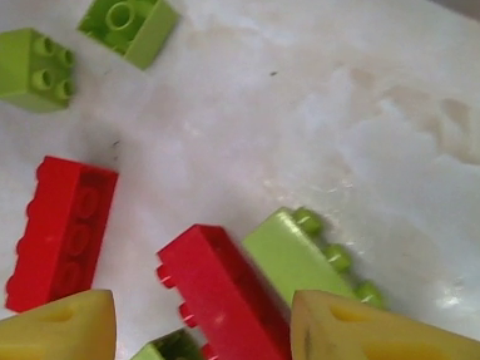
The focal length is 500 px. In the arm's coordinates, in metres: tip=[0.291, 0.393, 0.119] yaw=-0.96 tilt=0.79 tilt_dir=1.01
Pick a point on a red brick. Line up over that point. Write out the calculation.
Red brick: at (226, 316)
Spot straight below the gripper: (285, 291)
Gap right in the picture ~ -0.022 m
Gap up in the picture ~ -0.008 m
Picture right, in the arm's axes = (cos(yaw), sin(yaw)) = (cos(-0.96), sin(-0.96)) = (0.574, -0.819)
Picture up, in the arm's axes = (-sin(yaw), cos(yaw)) = (0.819, 0.574)
Move = gap right * picture right + gap up * picture up = -0.022 * (0.574, -0.819) + (-0.008) * (0.819, 0.574) = (-0.019, 0.013) m
New position = tip + move = (0.291, 0.393) + (-0.019, 0.013) = (0.272, 0.406) m
Length of the move = sqrt((-0.019)**2 + 0.013**2) = 0.023 m
Lined up before the move (within 0.02 m)? 0.023 >= 0.02, so no
